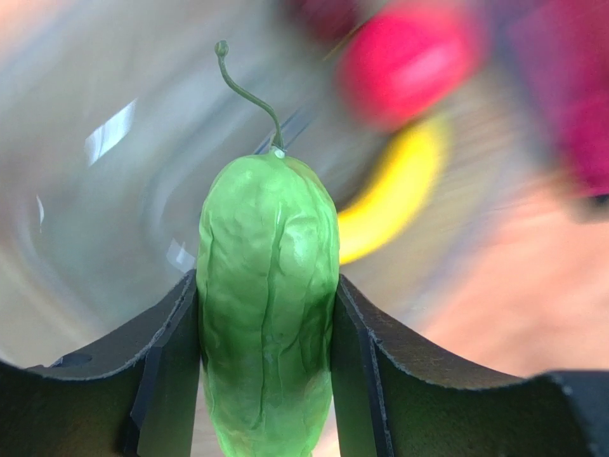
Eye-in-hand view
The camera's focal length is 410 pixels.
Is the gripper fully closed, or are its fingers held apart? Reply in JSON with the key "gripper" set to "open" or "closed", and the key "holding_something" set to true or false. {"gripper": "closed", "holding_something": true}
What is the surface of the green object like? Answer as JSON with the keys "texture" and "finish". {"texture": "bumpy, with lengthwise grooves and ridges", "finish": "shiny"}
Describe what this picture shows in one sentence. Two black gripper fingers hold a green, vegetable-like object with a thin curled stem, above a blurry greyish surface with a red round object and a yellow curved one on it.
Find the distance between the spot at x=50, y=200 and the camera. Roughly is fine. 25 cm from the camera.
